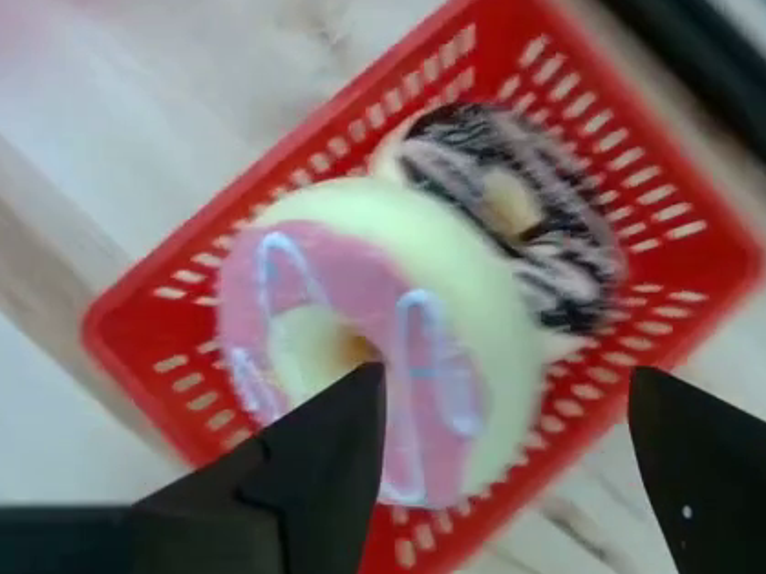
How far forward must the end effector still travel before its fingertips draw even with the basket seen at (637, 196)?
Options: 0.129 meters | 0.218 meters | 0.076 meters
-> 0.076 meters
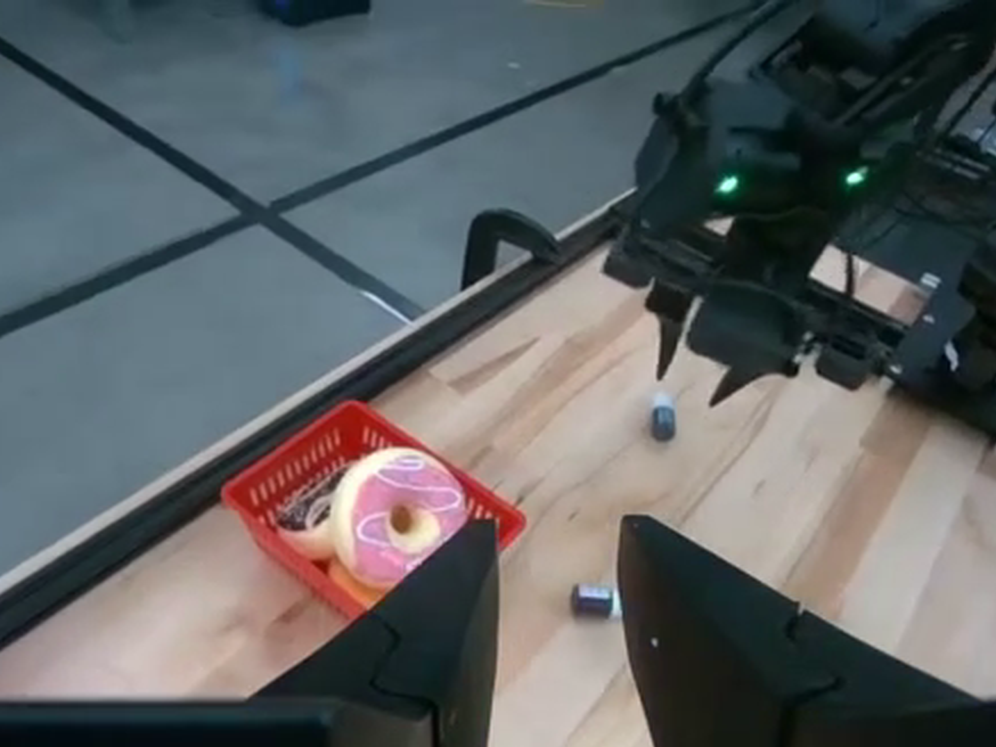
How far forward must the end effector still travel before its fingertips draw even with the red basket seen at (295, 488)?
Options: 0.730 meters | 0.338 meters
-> 0.338 meters
